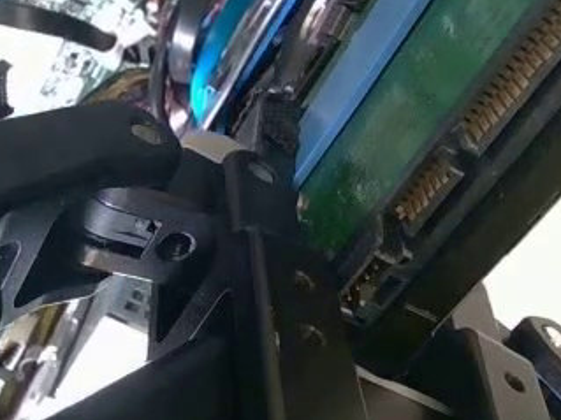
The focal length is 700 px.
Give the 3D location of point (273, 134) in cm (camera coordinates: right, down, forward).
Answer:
(-0.1, -1.5, 13.8)

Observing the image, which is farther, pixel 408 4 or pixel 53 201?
pixel 408 4

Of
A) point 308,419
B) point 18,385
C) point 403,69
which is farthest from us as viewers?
point 18,385

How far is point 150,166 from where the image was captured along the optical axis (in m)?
0.102

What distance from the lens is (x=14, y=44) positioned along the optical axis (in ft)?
1.023

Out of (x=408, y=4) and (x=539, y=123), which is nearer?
(x=539, y=123)

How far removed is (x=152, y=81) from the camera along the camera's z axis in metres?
0.251

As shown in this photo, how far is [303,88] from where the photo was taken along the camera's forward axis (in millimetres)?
152

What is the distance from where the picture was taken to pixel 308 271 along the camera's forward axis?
93 millimetres

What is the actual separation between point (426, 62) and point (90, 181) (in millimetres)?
55

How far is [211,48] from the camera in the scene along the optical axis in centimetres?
22.1

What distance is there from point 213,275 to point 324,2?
0.286ft

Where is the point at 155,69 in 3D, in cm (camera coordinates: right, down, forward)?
(-4.5, -5.0, 24.8)

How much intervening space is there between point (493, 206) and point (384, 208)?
17mm

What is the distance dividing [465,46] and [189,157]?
1.83 inches

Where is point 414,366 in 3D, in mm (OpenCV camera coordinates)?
(21, 25, 112)

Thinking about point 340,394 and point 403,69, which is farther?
point 403,69

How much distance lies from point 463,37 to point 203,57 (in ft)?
0.433

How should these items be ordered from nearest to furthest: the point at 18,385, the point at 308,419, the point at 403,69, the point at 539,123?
the point at 308,419
the point at 539,123
the point at 403,69
the point at 18,385

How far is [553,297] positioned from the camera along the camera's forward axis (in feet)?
1.376

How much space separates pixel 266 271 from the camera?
0.088 meters

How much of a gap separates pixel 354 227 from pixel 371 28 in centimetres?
4.2

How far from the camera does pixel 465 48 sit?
10.1 cm
